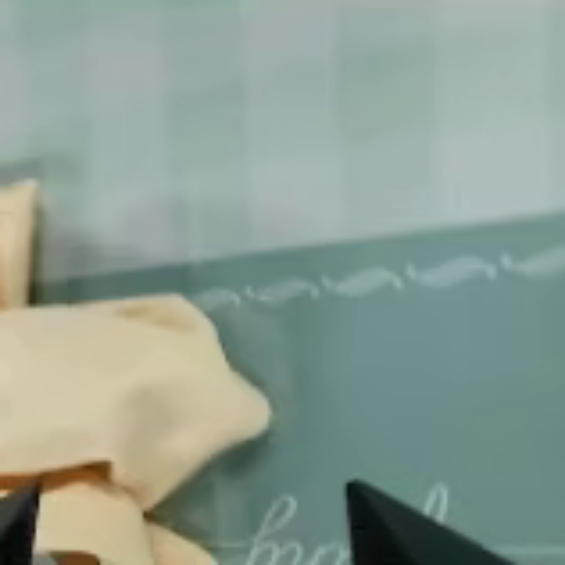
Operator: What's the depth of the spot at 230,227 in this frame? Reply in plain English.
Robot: The distance between the lens and the spot at 230,227 is 14.8 inches.
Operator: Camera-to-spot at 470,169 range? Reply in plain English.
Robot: As far as I can tell, the spot at 470,169 is 13.4 inches from the camera.
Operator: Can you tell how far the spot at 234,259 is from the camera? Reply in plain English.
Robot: The range from the camera to the spot at 234,259 is 14.7 inches.
